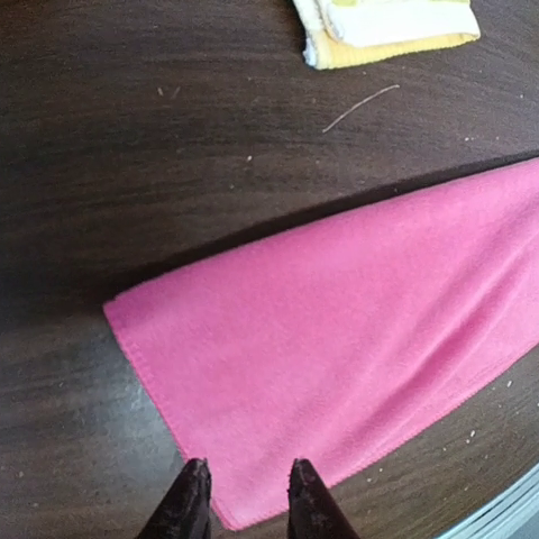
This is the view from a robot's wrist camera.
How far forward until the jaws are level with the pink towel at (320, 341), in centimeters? 7.8 centimeters more.
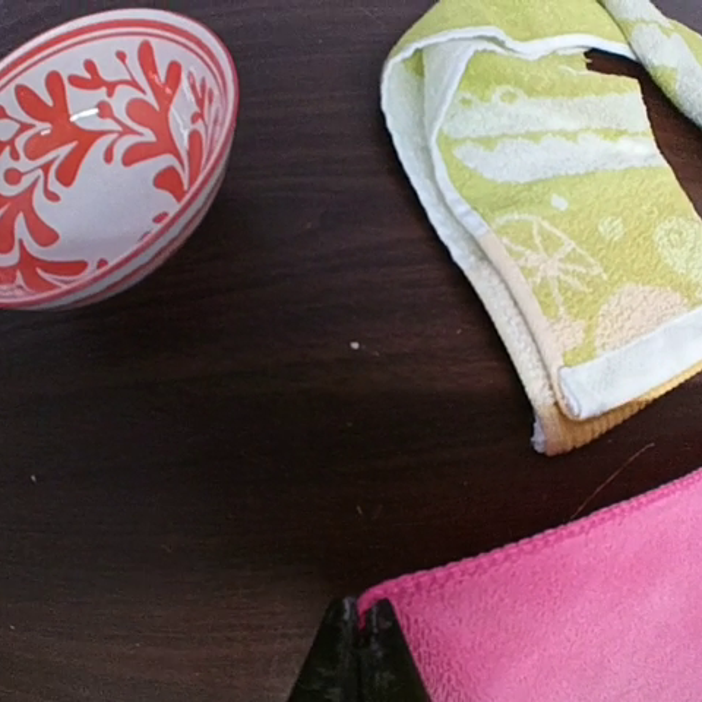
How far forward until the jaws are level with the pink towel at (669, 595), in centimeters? 3.3 centimeters more.
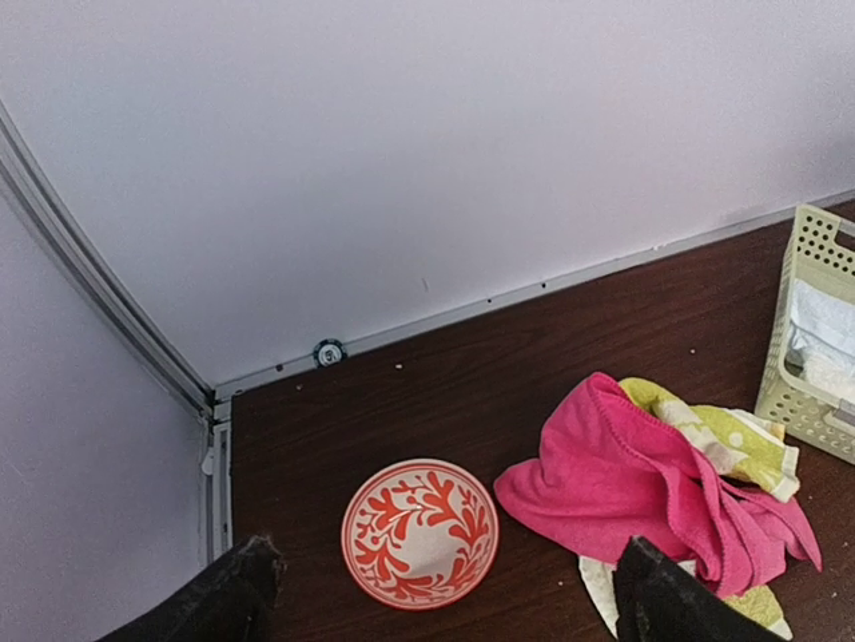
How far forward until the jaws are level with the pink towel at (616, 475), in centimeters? 15.6 centimeters more.
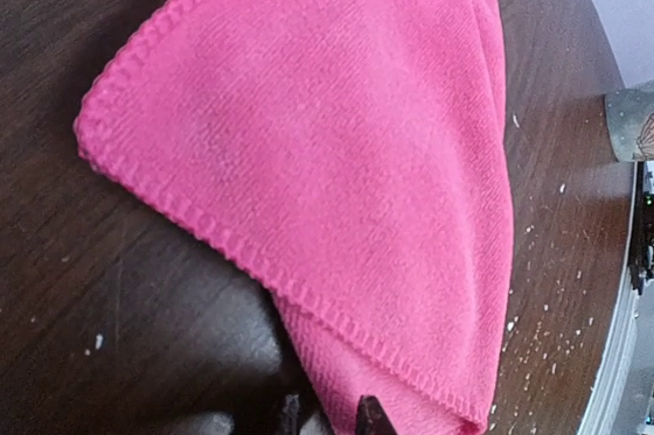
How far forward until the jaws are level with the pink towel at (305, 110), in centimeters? 3.1 centimeters more.
